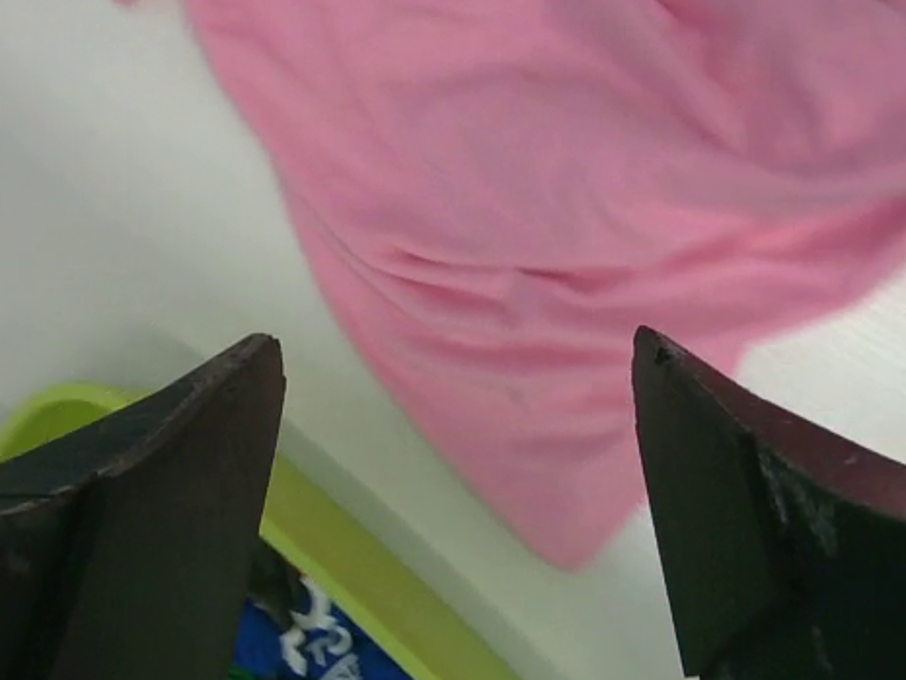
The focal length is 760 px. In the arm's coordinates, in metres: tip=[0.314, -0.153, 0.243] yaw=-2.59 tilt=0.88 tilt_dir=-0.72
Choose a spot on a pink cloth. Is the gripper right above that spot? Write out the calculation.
Pink cloth: at (591, 63)
Where the gripper would land: (621, 277)
Offset right in the image ≈ -0.012 m
Offset up in the image ≈ 0.098 m
Image right, in the arm's axes = (cos(yaw), sin(yaw)) = (cos(-2.59), sin(-2.59)) = (-0.852, -0.524)
Image up, in the arm's axes = (-sin(yaw), cos(yaw)) = (0.524, -0.852)
Move = offset right * image right + offset up * image up = -0.012 * (-0.852, -0.524) + 0.098 * (0.524, -0.852) = (0.062, -0.077) m
New position = tip + move = (0.314, -0.153) + (0.062, -0.077) = (0.376, -0.230) m
Length of the move = sqrt(0.062^2 + (-0.077)^2) = 0.099 m
Lined up (within 0.02 m)? 0.099 >= 0.02, so no
